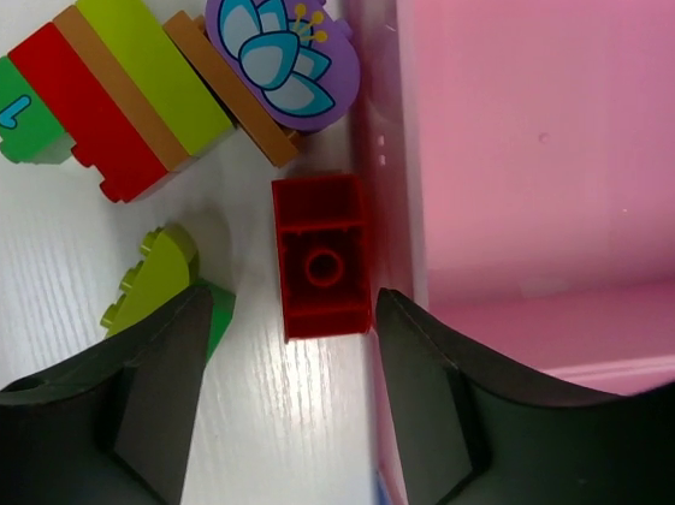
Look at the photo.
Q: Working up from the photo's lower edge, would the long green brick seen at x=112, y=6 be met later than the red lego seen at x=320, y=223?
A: Yes
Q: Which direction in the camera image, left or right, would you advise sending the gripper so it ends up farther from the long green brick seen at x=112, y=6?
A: Right
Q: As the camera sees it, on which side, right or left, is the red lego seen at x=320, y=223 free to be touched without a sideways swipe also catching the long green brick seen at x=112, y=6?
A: Right
